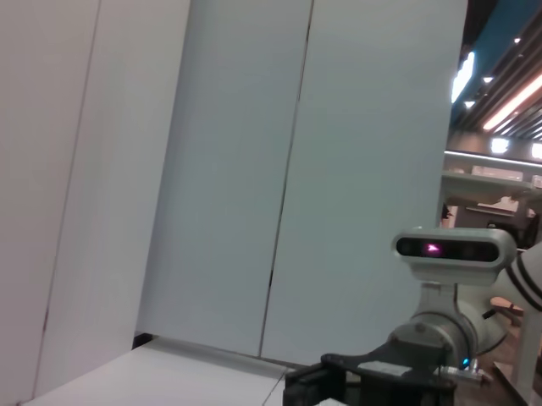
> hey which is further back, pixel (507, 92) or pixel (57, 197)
Pixel (507, 92).
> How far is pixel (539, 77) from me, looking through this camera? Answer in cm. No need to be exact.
352 cm.
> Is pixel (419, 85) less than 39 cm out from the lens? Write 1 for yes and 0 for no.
0
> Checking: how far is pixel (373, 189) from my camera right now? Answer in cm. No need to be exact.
93 cm.
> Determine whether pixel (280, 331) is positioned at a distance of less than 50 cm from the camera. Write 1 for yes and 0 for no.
0
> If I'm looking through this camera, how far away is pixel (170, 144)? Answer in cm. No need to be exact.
103 cm.
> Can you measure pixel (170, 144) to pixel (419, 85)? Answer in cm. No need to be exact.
48 cm.
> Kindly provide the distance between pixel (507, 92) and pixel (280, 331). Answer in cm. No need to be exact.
364 cm.
